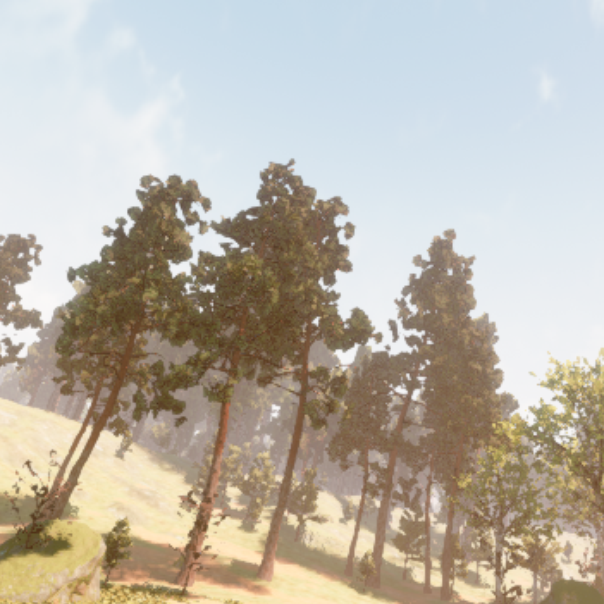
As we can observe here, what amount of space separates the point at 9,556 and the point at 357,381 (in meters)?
43.1

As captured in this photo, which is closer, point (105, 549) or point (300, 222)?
point (105, 549)

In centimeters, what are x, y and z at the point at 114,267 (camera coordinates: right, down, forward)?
(-1455, -282, 4603)

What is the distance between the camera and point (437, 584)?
225 feet

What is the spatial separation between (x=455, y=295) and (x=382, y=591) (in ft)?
110

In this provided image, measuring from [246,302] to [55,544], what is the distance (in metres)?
22.0

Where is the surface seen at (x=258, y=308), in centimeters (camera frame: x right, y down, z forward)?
(-338, 54, 4862)

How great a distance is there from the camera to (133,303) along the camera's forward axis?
42.7 meters

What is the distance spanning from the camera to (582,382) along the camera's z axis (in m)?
46.6

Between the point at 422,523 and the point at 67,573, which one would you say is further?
the point at 422,523

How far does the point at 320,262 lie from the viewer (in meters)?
50.4

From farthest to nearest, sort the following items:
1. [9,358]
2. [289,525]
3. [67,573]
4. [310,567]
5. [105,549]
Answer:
[289,525]
[9,358]
[310,567]
[105,549]
[67,573]

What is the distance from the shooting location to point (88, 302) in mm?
40679

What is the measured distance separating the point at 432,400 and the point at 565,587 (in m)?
24.8

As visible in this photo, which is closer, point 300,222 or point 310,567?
point 300,222

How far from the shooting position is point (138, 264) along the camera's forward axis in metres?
42.9

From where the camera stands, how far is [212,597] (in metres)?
36.2

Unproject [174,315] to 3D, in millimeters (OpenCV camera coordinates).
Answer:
(-9600, 1012, 44725)

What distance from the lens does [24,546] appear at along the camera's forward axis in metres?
29.9

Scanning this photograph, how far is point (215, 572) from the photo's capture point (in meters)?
47.4

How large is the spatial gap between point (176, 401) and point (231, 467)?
42412 mm

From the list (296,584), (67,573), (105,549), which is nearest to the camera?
(67,573)

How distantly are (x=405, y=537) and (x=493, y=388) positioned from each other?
20562 millimetres
